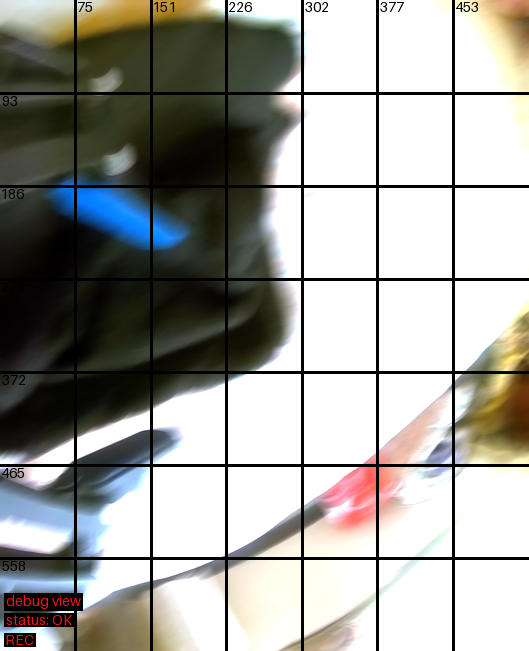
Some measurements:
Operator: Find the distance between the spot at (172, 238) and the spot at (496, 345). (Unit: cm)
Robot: 141.1
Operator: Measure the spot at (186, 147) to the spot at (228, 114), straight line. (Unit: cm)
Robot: 3.2
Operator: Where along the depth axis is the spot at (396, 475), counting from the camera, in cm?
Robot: 108.6
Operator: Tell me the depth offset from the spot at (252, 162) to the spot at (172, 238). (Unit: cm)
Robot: -2.3
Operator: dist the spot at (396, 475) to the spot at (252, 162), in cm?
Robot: 134.0
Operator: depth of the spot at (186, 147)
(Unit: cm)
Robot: 13.0
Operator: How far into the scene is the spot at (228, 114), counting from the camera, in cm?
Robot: 13.3
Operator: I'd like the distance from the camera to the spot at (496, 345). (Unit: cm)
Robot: 101.9
